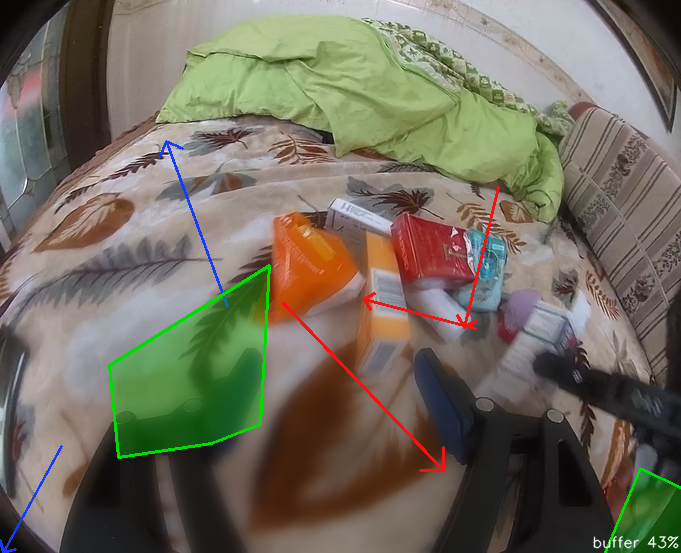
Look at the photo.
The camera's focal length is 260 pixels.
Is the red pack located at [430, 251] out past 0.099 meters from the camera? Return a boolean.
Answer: True
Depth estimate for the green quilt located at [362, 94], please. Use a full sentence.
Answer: Judging by eye, the green quilt located at [362, 94] is 0.40 meters from the camera.
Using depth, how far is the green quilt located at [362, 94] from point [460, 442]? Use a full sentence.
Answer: In the real scene, the green quilt located at [362, 94] and point [460, 442] are separated by 0.53 meters, point to point.
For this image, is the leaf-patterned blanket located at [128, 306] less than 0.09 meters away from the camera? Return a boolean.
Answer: False
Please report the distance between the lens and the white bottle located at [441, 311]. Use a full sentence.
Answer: The camera's distance to the white bottle located at [441, 311] comes out to 0.20 meters.
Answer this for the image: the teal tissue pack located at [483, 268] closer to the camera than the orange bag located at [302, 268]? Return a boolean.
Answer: False
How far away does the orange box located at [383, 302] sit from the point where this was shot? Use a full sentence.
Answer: From the lens, the orange box located at [383, 302] is about 0.16 meters away.
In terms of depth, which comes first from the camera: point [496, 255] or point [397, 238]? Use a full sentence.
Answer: Looking at point [496, 255] and point [397, 238], what sits nearer the lens is point [397, 238].
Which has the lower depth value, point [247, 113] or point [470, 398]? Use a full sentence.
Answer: In this photo, of point [247, 113] and point [470, 398], the one closer to the camera is point [470, 398].
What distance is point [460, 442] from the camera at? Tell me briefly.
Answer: Point [460, 442] has a depth from the camera of 0.06 meters.
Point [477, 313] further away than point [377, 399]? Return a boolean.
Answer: True
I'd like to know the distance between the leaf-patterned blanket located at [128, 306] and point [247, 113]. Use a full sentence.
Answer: The distance of the leaf-patterned blanket located at [128, 306] from point [247, 113] is about 0.45 meters.
